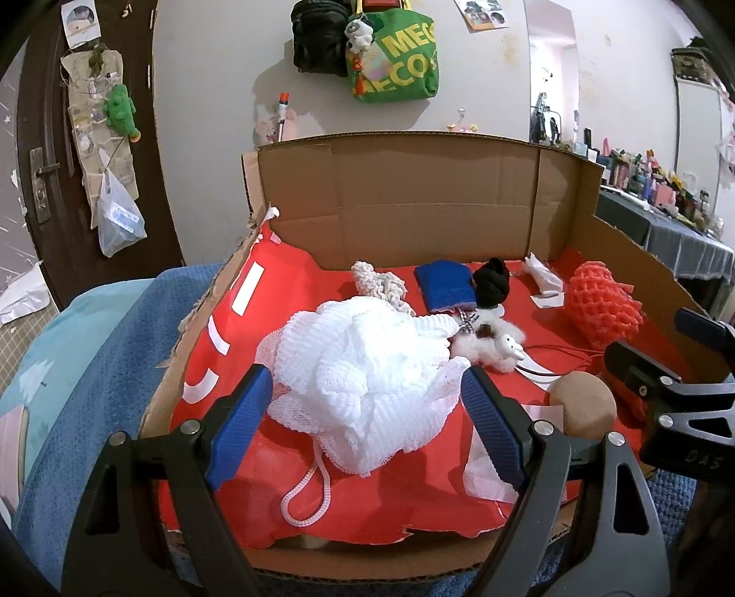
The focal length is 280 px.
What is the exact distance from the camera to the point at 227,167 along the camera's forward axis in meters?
1.08

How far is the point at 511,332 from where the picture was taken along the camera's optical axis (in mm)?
181

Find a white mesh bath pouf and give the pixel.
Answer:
(362, 367)

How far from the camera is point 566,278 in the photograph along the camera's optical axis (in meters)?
0.27

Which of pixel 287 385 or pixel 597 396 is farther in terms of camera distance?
pixel 597 396

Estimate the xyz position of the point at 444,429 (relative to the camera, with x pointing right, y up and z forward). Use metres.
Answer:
(0.043, -0.073, 0.137)

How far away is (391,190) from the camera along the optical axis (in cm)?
25.1

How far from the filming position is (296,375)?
0.349 ft

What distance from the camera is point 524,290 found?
255 millimetres

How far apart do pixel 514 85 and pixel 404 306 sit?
1251 mm

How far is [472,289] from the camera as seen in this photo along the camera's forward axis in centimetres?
23.4

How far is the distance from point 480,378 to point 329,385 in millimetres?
56

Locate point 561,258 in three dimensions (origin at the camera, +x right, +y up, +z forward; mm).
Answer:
(244, 43, 289)

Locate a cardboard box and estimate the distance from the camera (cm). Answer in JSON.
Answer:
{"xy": [413, 193], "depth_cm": 25.3}

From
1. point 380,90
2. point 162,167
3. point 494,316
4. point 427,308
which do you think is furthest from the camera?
point 162,167

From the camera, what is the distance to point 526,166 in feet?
0.78

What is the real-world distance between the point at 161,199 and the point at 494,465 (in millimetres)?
1553

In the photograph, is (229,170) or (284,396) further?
(229,170)

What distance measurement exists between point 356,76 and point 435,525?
1077mm
